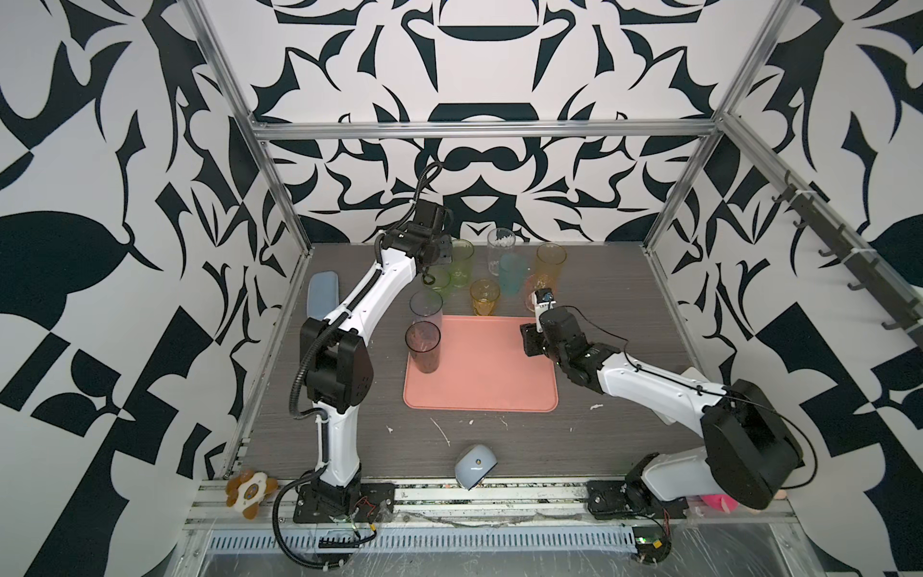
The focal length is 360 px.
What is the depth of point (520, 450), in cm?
82.6
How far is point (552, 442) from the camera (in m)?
0.835
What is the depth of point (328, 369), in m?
0.531
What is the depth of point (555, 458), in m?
0.818
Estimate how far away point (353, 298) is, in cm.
55.5
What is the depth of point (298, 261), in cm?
127.1
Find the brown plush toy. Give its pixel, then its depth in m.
(245, 491), 0.740 m
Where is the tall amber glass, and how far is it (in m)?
(551, 256), 1.028 m
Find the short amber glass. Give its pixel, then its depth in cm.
(485, 294), 107.6 cm
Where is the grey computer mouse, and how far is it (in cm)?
(473, 464), 71.5 cm
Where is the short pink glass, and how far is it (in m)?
(537, 282), 1.064 m
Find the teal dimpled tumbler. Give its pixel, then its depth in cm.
(513, 266), 105.9 cm
